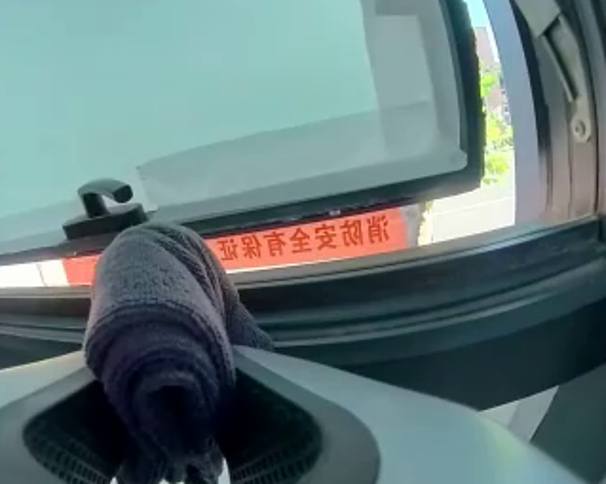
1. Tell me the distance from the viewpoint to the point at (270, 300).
13.7 cm
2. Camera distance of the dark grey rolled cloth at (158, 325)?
6.0 cm
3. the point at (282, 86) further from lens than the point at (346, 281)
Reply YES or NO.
YES
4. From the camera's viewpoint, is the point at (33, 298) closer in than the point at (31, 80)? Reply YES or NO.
YES
